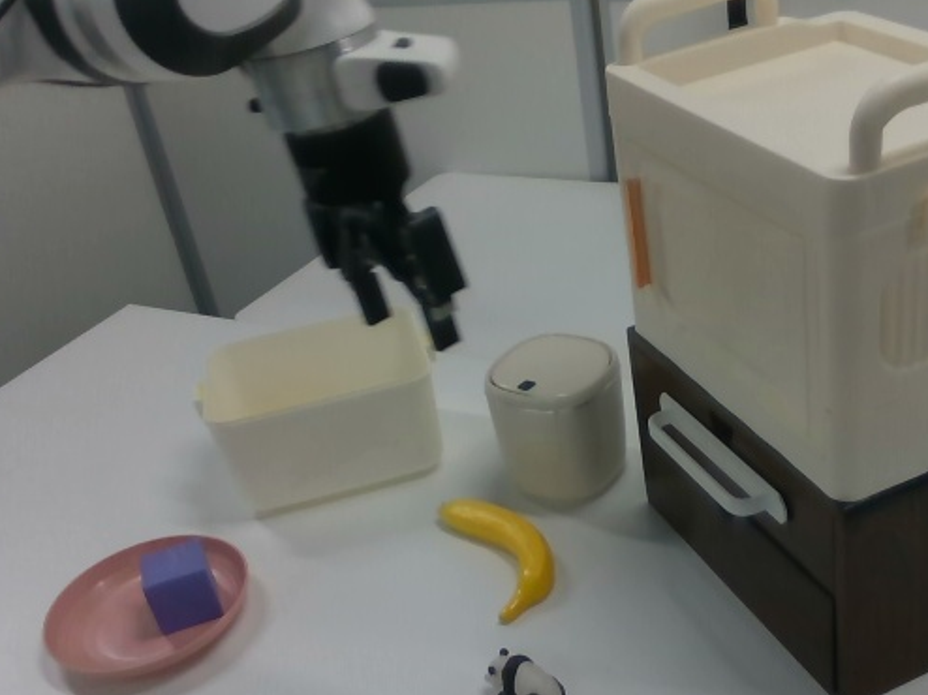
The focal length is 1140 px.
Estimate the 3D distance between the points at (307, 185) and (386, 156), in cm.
5.7
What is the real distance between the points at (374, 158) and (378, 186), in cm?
1.8
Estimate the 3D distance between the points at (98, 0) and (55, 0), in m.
0.05
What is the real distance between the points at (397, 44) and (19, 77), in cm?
22.5
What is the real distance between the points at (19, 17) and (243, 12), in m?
0.14
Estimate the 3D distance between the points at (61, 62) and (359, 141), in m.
0.18
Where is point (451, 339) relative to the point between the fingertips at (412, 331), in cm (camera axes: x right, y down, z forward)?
3.4, 0.9, -4.3
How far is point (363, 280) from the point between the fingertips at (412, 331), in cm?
5.6
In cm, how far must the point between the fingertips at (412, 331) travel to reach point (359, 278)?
5.8
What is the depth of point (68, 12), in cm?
63.4
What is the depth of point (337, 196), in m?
0.75
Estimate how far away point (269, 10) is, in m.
0.65
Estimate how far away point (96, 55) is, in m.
0.65
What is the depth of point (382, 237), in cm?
77.4
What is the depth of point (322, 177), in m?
0.74
